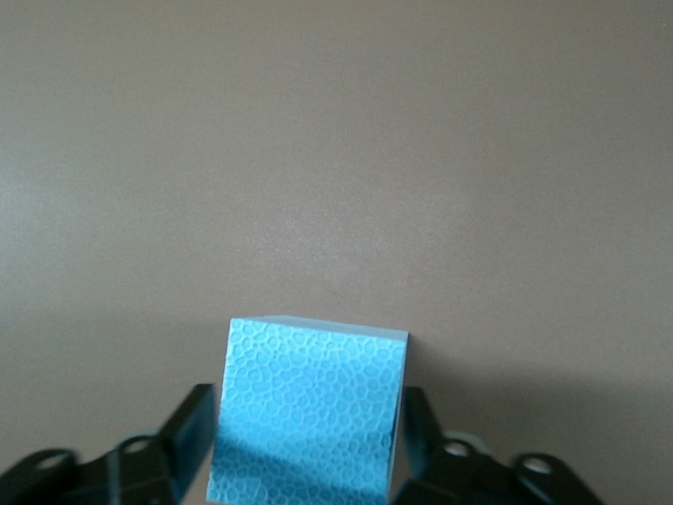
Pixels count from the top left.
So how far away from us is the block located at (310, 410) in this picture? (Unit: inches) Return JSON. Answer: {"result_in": 5.3}
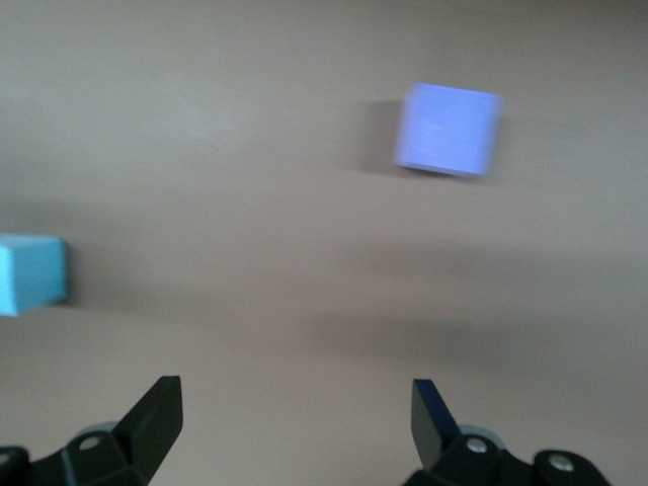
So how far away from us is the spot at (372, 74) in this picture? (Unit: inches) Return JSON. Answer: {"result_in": 13.8}
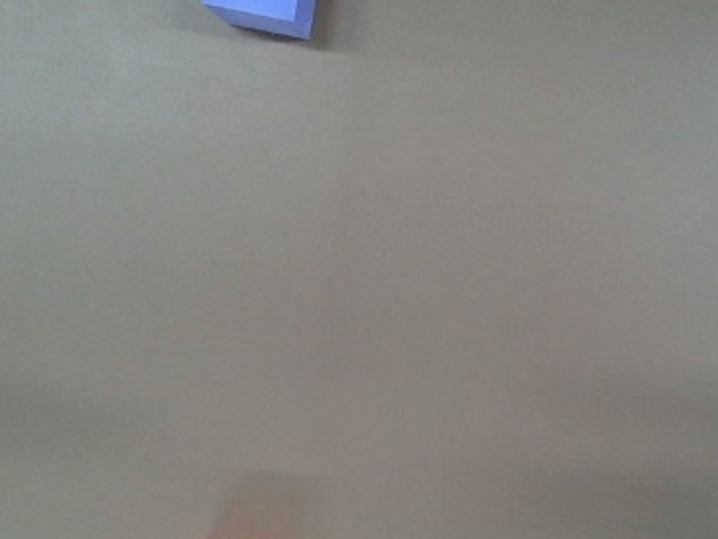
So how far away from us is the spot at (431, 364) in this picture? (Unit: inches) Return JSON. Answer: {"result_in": 22.5}
